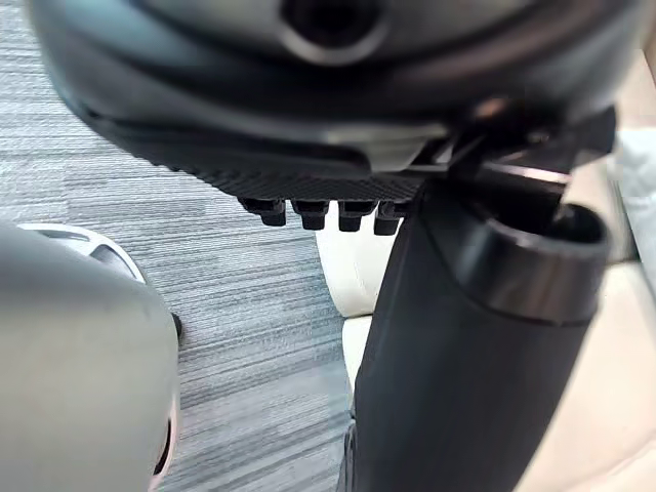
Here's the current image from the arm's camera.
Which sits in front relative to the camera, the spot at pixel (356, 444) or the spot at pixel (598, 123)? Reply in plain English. Of the spot at pixel (356, 444) and the spot at pixel (598, 123), nearest the camera position is the spot at pixel (598, 123).
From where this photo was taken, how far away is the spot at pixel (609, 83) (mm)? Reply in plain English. The spot at pixel (609, 83) is at a depth of 44 mm.
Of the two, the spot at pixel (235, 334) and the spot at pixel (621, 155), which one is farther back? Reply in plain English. Between the spot at pixel (235, 334) and the spot at pixel (621, 155), the one lying at greater depth is the spot at pixel (235, 334).
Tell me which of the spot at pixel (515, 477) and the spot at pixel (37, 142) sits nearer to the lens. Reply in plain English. Checking the spot at pixel (515, 477) against the spot at pixel (37, 142), the one with less depth is the spot at pixel (515, 477).
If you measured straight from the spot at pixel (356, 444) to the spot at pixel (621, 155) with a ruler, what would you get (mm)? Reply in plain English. Between the spot at pixel (356, 444) and the spot at pixel (621, 155), the distance is 579 mm.
